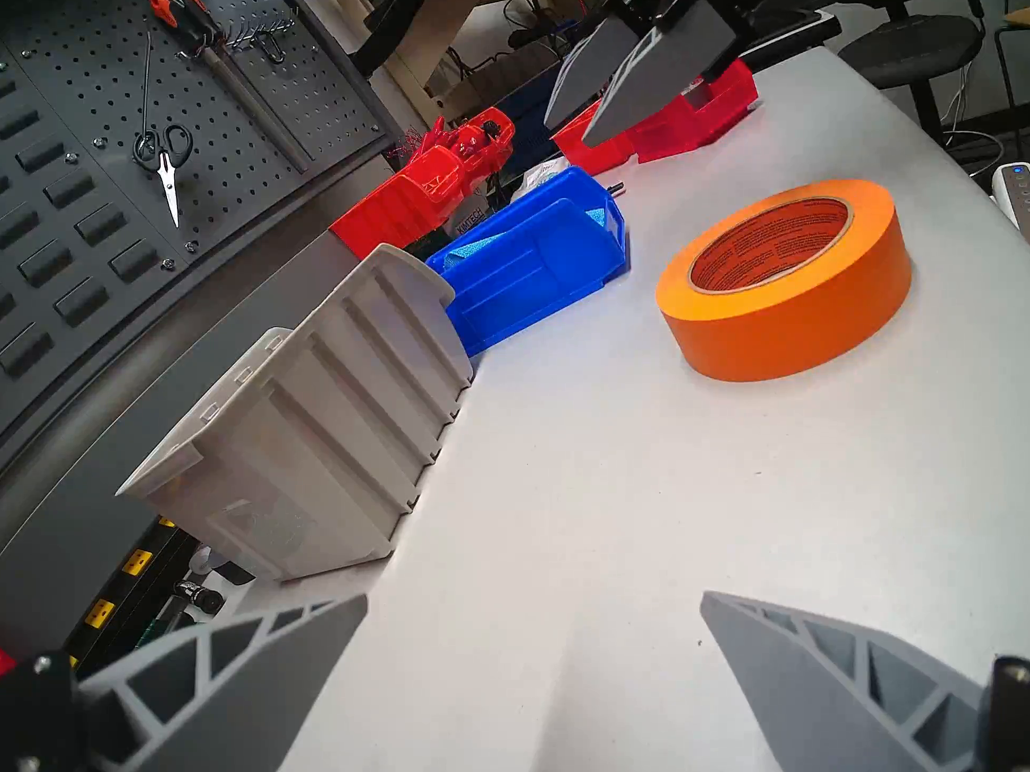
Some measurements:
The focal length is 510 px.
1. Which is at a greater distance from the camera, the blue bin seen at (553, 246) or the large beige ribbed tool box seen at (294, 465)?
the blue bin
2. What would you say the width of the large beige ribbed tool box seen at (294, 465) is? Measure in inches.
~9.3 in
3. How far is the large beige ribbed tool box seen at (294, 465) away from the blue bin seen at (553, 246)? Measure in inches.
~9.9 in
